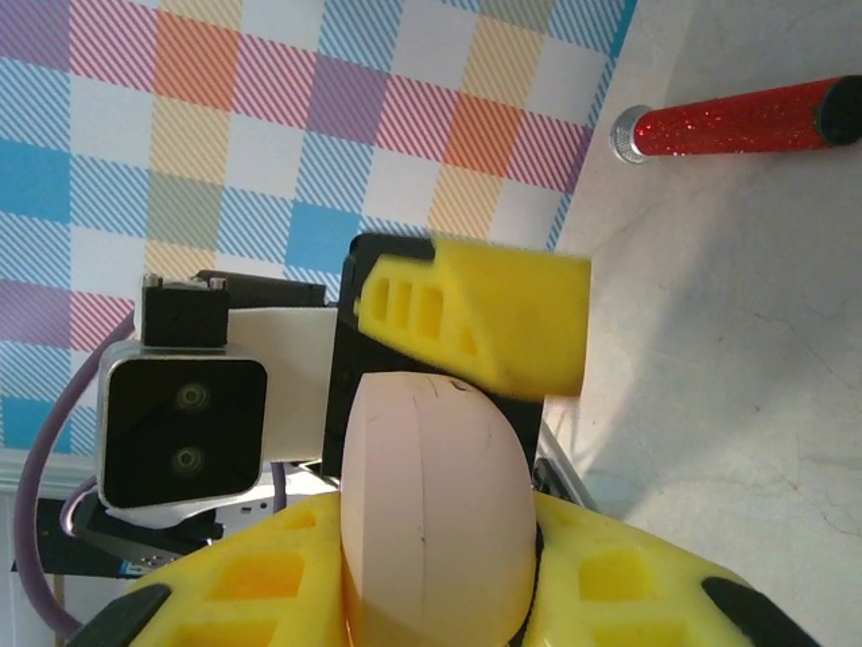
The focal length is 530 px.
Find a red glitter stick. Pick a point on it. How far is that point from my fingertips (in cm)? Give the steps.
Where the fingertips would meet: pixel (433, 525), depth ≈ 9.3 cm
Red glitter stick: pixel (810, 115), depth ≈ 30.1 cm
Ahead = object depth − fingertip depth = 30.1 − 9.3 = 20.8 cm
Right of the fingertips ≈ 22.0 cm
Down from the fingertips ≈ -15.6 cm
Straight-line distance = √(ahead² + right² + down²) = √(20.8² + 22.0² + (-15.6)²) = 34.1 cm
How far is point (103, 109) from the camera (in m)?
0.608
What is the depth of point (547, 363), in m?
0.099
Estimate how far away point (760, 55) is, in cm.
39.5
